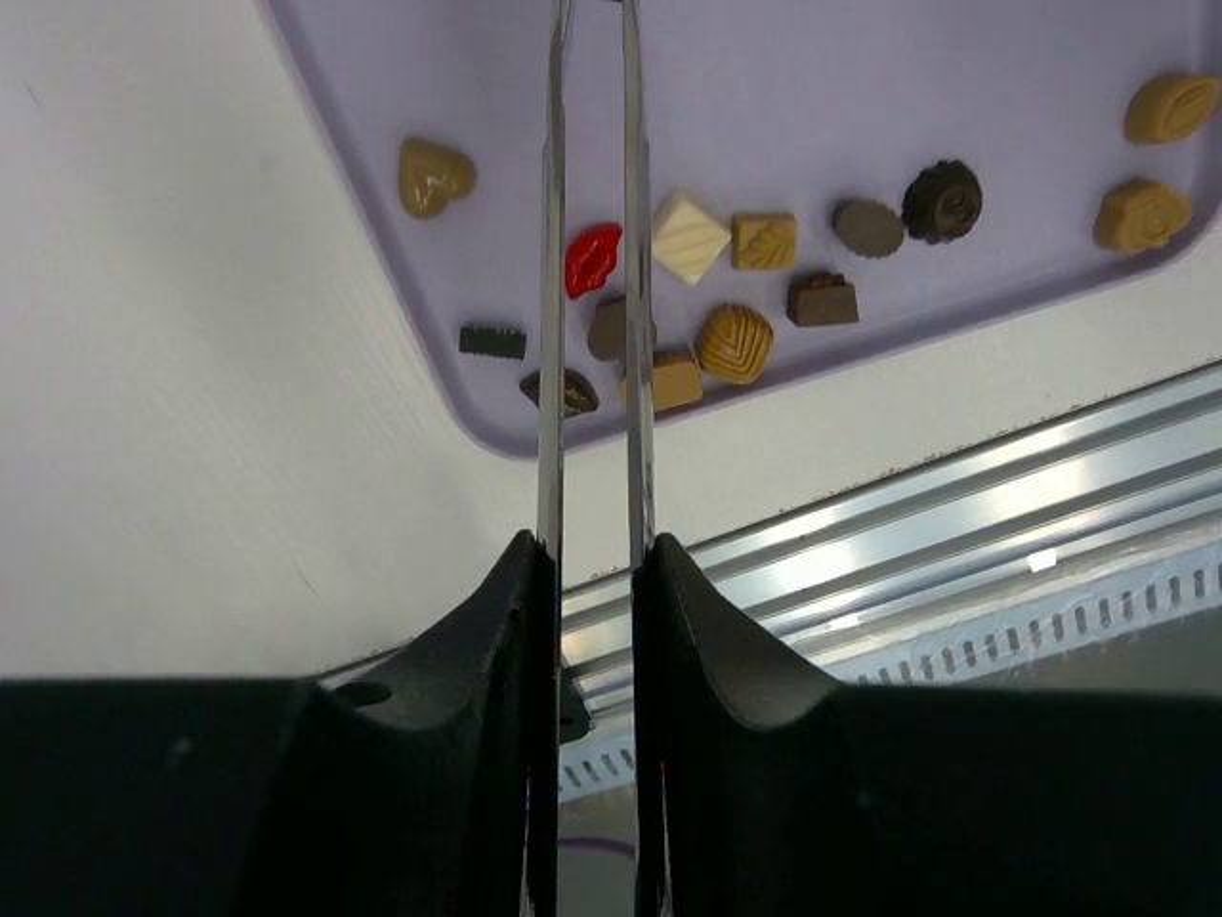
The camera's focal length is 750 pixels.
Which horizontal direction in the image must a gripper holding the cream square at (690,237) go to deliver it to the chocolate at (944,201), right or left?
Right.
Measuring each object's horizontal distance from the right edge of the image, which is closer, the cream square at (690,237) or the chocolate at (944,201)?
The chocolate.
